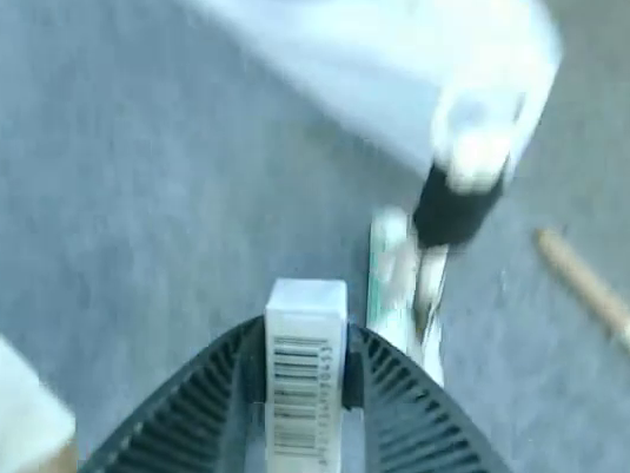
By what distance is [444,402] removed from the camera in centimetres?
9.7

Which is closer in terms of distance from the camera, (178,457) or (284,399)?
(178,457)

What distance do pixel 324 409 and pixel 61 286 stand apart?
20.3 centimetres

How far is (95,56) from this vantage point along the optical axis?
0.37 metres

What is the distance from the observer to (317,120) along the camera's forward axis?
345 mm

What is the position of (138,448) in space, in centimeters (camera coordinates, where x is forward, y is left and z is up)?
(8.6, 2.8, -3.4)

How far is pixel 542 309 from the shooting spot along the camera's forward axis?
0.28m

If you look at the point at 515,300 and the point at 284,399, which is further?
the point at 515,300

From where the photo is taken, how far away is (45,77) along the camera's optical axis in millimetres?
358

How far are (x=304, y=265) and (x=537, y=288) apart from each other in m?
0.13

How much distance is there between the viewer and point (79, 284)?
0.28 meters

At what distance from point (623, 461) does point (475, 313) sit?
9.2 cm

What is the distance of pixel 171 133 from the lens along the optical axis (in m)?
0.33

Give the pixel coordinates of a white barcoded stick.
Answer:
(304,306)

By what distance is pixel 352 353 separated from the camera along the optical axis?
4.66 inches

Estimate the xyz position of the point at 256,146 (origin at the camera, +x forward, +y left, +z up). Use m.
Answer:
(0.331, 0.037, 0.056)

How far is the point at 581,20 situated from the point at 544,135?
13.4 cm
